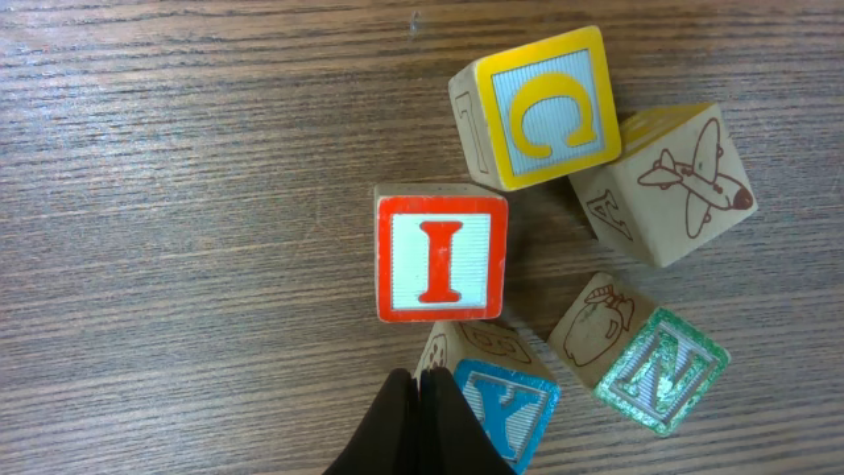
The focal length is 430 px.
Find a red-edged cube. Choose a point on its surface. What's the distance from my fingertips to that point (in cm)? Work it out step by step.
Where the fingertips would meet: at (417, 390), depth ≈ 9.5 cm
Red-edged cube: at (441, 222), depth ≈ 9.6 cm
Forward = object depth − fingertip depth = 9.6 − 9.5 = 0.1 cm
Right of the fingertips ≈ 0.5 cm
Down from the fingertips ≈ -3.7 cm
Distance = √(forward² + right² + down²) = √(0.1² + 0.5² + (-3.7)²) = 3.7 cm
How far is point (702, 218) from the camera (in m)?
0.10
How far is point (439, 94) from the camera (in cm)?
12.0
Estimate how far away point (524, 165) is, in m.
0.10
